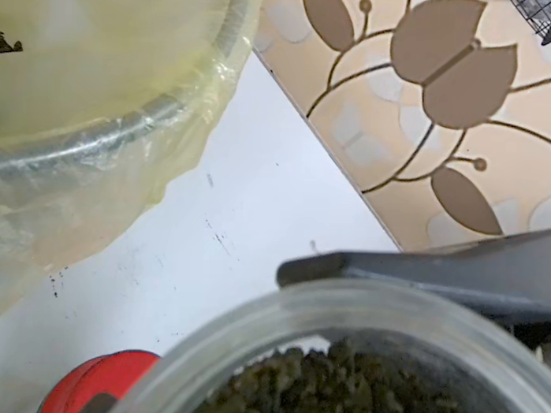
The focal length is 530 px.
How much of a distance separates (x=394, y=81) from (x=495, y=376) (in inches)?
23.26

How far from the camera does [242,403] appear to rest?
83mm

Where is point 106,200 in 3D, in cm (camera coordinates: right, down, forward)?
(-5.4, -0.3, 18.5)

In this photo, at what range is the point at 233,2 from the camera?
0.224 meters

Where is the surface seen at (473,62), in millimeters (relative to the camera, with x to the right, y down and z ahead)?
(228, -154, 566)

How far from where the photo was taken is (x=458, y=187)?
64.9 centimetres

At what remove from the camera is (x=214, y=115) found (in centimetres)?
20.0

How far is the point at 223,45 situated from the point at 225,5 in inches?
1.02

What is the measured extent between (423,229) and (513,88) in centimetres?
22.6

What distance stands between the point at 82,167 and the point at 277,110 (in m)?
0.486

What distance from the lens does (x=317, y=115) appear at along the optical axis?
2.366 ft

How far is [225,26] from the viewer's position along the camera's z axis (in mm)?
214

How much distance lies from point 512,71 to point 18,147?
53.0 cm

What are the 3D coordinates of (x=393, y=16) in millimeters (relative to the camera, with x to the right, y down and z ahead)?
(142, -213, 596)

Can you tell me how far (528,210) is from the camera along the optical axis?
1.998 ft

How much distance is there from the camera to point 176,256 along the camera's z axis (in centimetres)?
48.8

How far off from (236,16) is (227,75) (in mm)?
32

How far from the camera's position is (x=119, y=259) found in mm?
459
